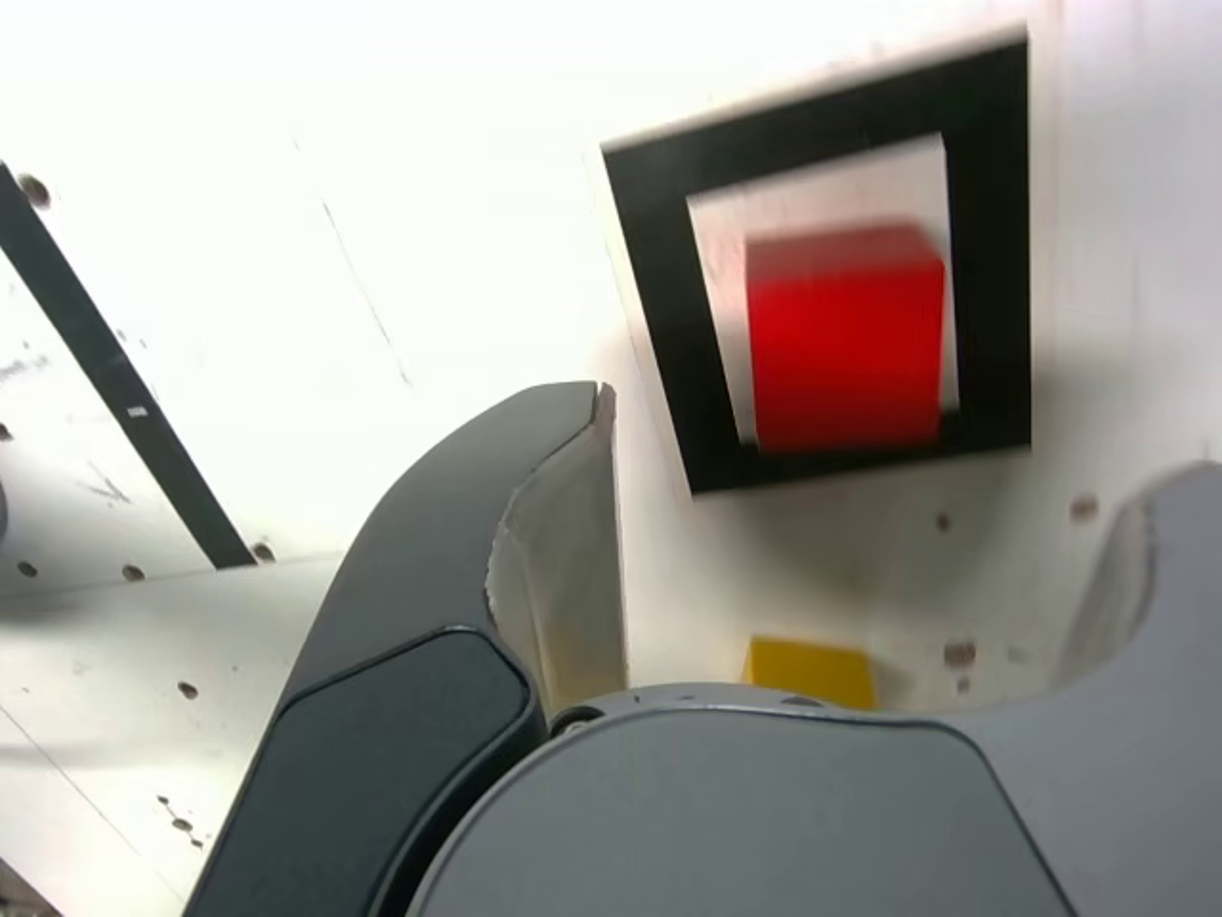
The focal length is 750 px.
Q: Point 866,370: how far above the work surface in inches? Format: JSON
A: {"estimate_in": 1.7}
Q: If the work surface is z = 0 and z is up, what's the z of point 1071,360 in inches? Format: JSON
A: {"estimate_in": 0.0}
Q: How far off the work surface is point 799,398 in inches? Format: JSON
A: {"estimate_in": 1.7}
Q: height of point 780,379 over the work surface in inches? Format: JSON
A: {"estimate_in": 1.7}
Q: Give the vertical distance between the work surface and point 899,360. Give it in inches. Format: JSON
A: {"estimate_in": 1.7}
